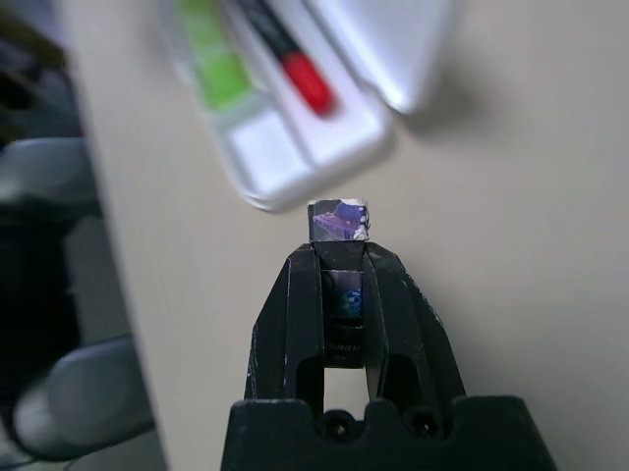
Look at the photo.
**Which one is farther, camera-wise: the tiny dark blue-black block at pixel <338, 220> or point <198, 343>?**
point <198, 343>

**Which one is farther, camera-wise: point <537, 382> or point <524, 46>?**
point <524, 46>

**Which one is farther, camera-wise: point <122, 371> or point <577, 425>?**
point <122, 371>

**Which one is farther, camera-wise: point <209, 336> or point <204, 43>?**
point <204, 43>

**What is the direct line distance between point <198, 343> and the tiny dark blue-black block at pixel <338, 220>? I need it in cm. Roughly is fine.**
12

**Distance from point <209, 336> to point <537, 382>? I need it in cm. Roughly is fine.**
15

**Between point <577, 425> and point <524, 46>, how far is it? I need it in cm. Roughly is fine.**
19

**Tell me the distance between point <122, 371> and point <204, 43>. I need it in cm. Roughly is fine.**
29

